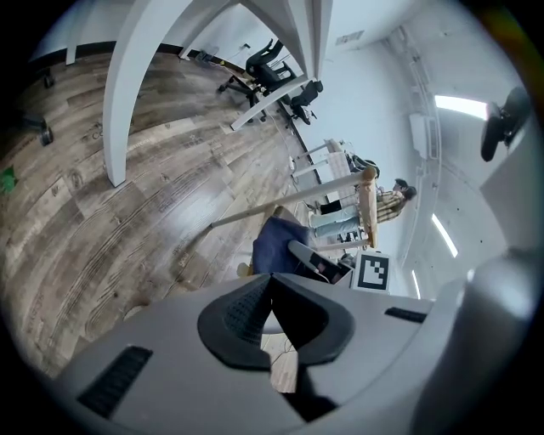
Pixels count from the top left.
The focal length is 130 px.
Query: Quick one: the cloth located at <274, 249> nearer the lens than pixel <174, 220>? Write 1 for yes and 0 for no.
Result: 1
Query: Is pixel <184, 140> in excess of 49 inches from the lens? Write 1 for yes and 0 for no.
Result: 0
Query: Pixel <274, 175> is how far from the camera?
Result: 1.333 meters
